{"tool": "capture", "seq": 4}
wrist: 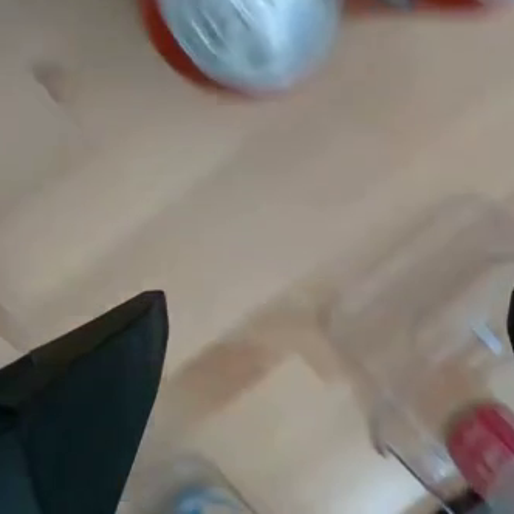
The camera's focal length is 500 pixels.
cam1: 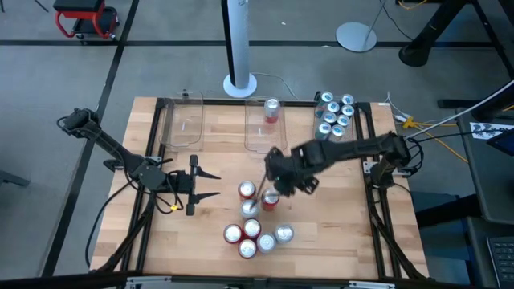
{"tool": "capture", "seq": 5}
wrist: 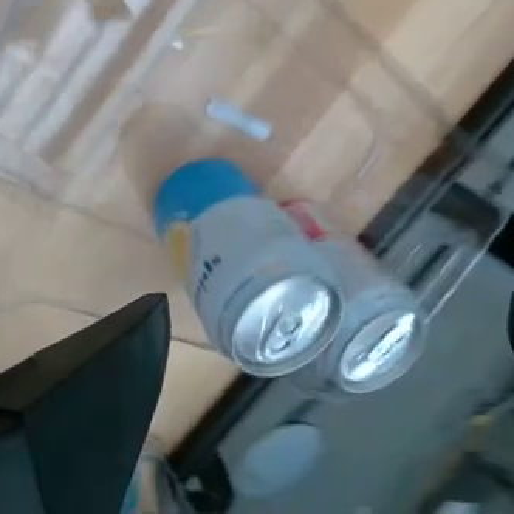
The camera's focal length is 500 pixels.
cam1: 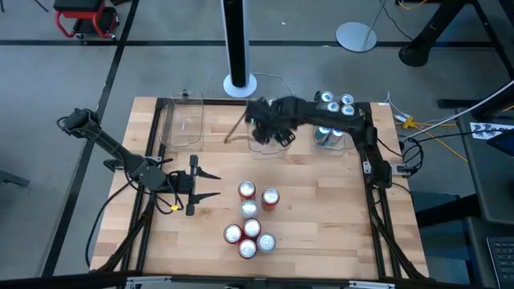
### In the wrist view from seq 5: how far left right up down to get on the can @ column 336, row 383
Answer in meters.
Move 0.014 m to the right and 0.101 m down to align with the can @ column 336, row 383.

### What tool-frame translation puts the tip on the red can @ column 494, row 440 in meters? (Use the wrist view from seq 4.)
0.147 m to the right, 0.224 m down and 0.206 m forward in the gripper frame.

